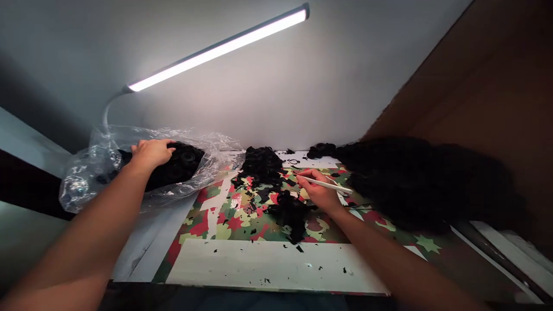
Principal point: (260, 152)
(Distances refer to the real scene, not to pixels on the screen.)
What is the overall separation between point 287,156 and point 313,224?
12.51 inches

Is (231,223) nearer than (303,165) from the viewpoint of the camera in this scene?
Yes

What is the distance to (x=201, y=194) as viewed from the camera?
397 mm

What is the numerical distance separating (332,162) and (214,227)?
0.48m

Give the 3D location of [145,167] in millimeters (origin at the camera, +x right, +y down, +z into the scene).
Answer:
(-226, 39, 266)

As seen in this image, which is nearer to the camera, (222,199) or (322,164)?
(222,199)

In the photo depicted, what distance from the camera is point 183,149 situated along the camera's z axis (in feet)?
1.34

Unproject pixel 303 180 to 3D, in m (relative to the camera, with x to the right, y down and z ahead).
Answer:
(0.104, 0.089, 0.321)

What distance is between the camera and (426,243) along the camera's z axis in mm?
283

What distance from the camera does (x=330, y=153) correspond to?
551 mm

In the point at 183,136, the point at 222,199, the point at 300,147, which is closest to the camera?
the point at 222,199

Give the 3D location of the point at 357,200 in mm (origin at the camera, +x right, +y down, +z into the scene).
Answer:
(267, 174, 368)

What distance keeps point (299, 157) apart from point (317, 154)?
0.243ft

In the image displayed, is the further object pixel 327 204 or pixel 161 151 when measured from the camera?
pixel 161 151

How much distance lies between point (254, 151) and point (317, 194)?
304mm

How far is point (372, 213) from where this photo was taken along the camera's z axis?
1.119ft

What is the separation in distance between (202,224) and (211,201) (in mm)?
72

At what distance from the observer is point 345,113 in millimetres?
603

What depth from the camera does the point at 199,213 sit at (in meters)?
0.34

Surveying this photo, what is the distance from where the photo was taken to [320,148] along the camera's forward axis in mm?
557

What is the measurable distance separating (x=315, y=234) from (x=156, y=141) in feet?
1.55

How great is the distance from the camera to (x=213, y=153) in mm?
459

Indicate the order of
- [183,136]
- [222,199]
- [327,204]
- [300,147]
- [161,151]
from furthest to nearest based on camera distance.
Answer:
[300,147], [183,136], [222,199], [161,151], [327,204]
